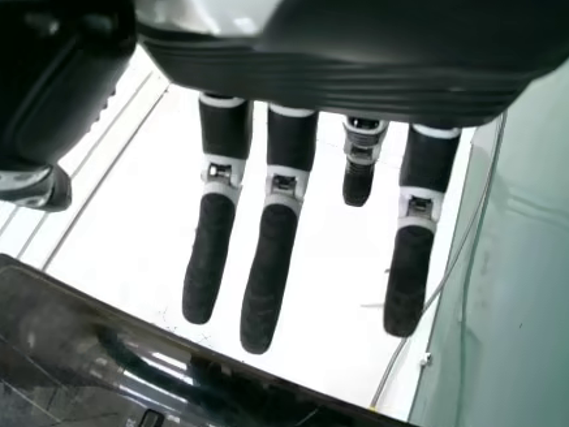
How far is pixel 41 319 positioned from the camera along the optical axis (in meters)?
0.14

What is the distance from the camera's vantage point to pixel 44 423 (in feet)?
0.42

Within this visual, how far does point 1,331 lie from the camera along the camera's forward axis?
0.14m

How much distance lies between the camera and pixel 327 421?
128 millimetres

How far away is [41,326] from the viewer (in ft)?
0.46

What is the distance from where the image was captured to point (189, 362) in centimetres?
13.7

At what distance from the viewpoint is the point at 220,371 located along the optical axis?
13.6cm

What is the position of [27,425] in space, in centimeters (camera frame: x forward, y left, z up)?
(12.7, 8.1, -6.5)

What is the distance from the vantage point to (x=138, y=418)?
12.9cm

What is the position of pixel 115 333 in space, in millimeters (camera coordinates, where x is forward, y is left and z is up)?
(140, 53, -37)

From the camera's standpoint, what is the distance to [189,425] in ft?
0.42

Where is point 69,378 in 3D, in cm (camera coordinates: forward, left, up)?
(13.4, 6.7, -5.1)
